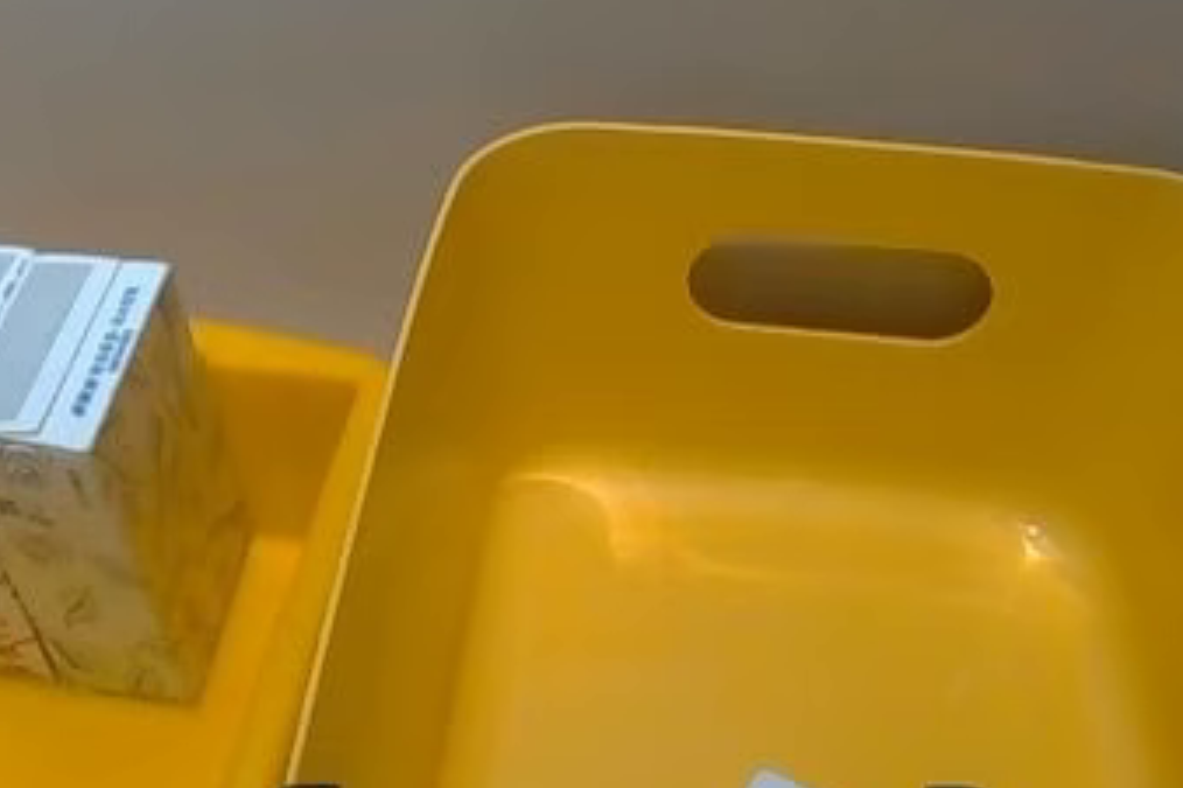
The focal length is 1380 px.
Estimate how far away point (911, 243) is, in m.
0.357
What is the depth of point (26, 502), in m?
0.300
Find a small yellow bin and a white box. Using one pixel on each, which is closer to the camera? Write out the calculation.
Small yellow bin: at (880, 471), depth ≈ 41.1 cm
White box: at (78, 436), depth ≈ 28.7 cm
Compare the depths: 28.7 < 41.1
Answer: white box
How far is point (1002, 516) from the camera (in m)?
0.411
